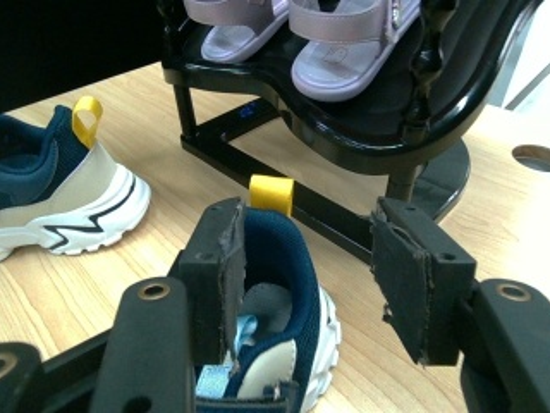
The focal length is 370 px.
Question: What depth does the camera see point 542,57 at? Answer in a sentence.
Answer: In this image, the depth of point 542,57 is roughly 1701 mm.

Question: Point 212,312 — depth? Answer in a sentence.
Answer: The distance from the camera to point 212,312 comes out to 76 mm.

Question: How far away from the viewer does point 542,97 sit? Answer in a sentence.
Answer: From where the picture was taken, point 542,97 is about 1781 mm away.

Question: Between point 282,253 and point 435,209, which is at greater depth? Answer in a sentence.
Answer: Between point 282,253 and point 435,209, the one lying at greater depth is point 435,209.

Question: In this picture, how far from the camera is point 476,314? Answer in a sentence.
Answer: The estimated depth of point 476,314 from the camera is 66 mm.

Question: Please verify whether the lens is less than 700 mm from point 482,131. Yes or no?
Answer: yes

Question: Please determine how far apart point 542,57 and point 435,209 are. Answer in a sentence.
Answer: The 3D distance between point 542,57 and point 435,209 comes to 1907 mm.

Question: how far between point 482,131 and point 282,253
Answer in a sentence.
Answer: The actual distance between point 482,131 and point 282,253 is close to 346 mm.

